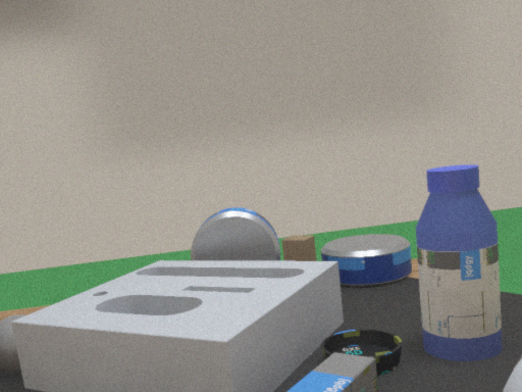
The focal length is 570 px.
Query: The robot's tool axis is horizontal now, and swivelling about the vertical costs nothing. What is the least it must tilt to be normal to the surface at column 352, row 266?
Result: About 0 degrees
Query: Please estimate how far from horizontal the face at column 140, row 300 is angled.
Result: About 88 degrees
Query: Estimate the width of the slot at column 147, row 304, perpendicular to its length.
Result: About 4 centimeters
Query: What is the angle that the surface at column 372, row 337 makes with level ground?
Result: About 81 degrees
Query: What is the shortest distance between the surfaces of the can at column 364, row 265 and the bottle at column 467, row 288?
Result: About 13 centimeters
